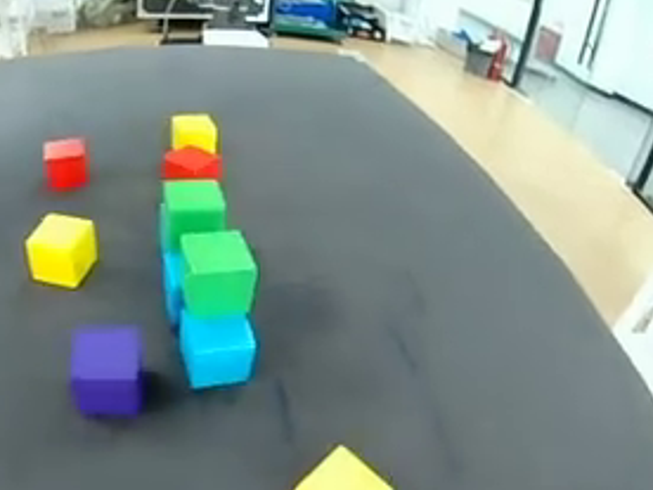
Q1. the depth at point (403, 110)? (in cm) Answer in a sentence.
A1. The distance from the camera to point (403, 110) is 62 cm.

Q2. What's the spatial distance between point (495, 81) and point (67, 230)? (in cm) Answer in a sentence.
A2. From point (495, 81) to point (67, 230) it is 470 cm.

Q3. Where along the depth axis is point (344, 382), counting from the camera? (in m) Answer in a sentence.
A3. Looking through the camera, point (344, 382) is about 0.26 m away.

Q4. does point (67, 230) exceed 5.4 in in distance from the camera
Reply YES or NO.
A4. YES.

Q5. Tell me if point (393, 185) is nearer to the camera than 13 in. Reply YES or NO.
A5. NO.

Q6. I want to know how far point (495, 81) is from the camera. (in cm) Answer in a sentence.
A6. Point (495, 81) appears at a camera distance of 433 cm.

